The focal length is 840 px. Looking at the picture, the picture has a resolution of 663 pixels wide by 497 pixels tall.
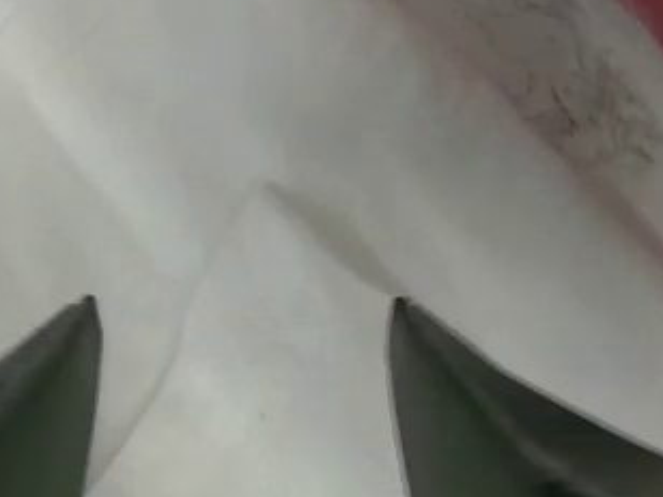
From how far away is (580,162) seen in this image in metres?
0.177

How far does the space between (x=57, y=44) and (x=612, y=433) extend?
17.7 cm

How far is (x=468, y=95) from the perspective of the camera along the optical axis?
182 mm

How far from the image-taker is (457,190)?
0.187 metres

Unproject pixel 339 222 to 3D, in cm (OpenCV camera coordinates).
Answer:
(0.1, -0.6, 19.9)

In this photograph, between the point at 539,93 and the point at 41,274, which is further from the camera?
the point at 41,274

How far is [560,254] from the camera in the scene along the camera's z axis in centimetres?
18.2

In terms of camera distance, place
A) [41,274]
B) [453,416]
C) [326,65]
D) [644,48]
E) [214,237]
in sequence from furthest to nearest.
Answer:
[41,274] > [214,237] > [326,65] > [644,48] > [453,416]

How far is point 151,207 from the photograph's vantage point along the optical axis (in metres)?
0.217

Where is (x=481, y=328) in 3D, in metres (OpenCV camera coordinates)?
(0.033, 0.017, 0.192)

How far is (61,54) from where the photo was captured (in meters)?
0.217

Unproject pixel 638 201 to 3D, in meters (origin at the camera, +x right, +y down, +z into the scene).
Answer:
(0.061, -0.010, 0.175)

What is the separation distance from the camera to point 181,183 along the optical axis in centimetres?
21.2

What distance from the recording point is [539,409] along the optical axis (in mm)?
100

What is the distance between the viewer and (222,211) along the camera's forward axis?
210 mm

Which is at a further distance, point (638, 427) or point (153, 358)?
point (153, 358)

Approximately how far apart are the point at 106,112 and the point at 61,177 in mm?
24

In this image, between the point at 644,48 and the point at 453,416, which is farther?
the point at 644,48

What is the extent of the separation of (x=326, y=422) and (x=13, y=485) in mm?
125

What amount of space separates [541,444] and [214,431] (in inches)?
5.87

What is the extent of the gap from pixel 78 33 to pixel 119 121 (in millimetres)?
26

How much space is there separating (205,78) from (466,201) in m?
0.070

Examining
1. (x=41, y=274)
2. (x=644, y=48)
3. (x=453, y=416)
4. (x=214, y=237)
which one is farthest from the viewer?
(x=41, y=274)
